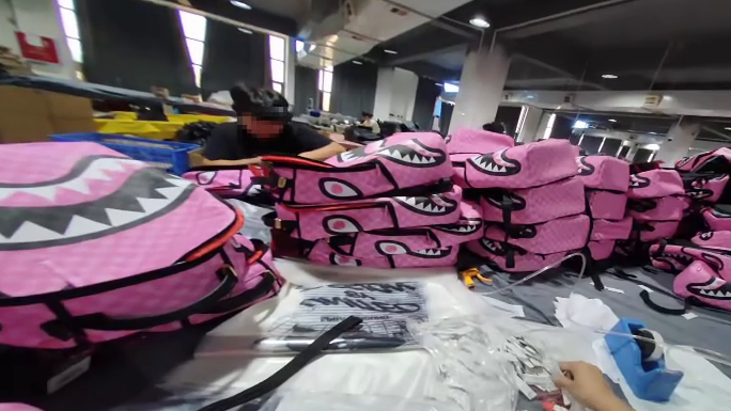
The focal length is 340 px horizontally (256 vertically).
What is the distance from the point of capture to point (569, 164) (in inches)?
37.65

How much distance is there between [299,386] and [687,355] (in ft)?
2.768

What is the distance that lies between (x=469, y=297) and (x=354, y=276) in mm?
331

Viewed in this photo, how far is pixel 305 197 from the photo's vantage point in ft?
3.100

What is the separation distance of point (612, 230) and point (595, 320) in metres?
0.655

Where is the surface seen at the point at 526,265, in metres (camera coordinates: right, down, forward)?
(0.517, 0.264, 1.025)

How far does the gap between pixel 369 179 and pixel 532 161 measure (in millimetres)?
428

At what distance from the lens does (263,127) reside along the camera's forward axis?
5.728 feet

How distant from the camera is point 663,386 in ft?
1.424

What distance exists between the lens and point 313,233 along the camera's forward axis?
0.966 metres

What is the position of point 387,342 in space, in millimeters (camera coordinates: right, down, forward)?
(35, 357, 659)

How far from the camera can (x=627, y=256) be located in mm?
1253

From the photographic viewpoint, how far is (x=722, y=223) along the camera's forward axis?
1084 mm

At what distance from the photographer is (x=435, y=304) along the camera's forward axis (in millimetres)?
810

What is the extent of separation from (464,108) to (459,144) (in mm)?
6456

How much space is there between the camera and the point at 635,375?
492mm

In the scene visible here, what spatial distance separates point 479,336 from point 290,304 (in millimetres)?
440

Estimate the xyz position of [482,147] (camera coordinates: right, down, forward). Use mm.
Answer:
(431, -304, 1275)
